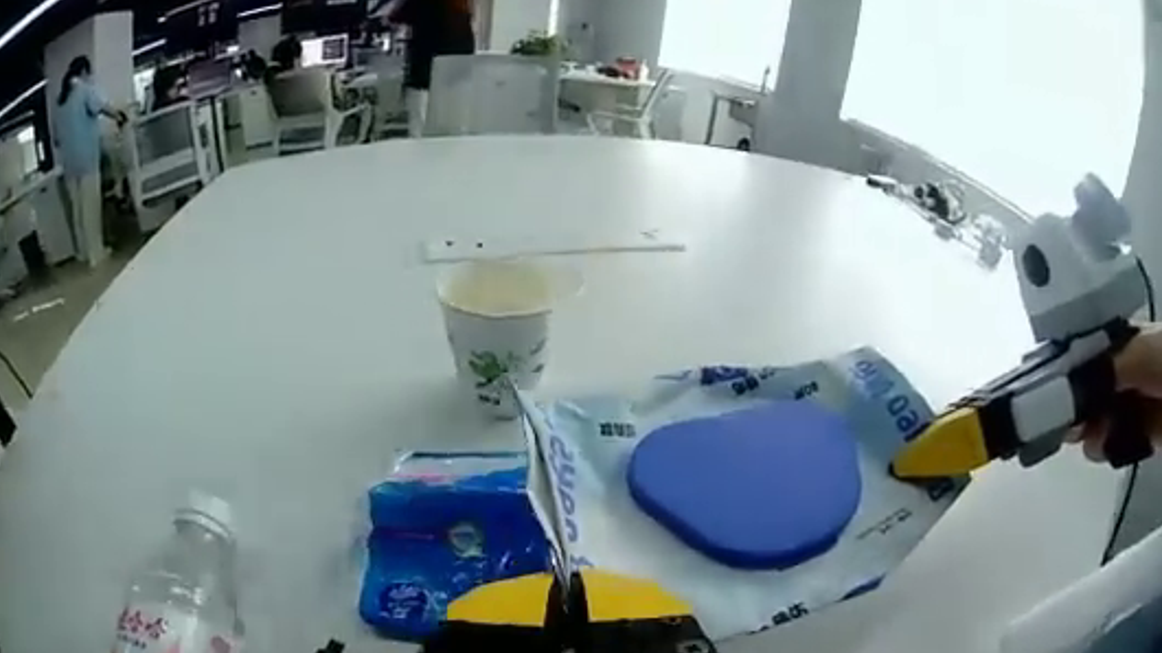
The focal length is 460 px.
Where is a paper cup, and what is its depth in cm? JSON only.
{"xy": [496, 301], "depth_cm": 27.8}
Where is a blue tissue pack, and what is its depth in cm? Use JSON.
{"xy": [457, 527], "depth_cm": 20.0}
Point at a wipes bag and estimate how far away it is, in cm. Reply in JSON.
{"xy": [584, 437], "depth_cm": 16.3}
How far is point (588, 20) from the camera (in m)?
4.723
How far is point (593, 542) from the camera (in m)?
0.133
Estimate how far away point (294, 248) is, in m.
0.447
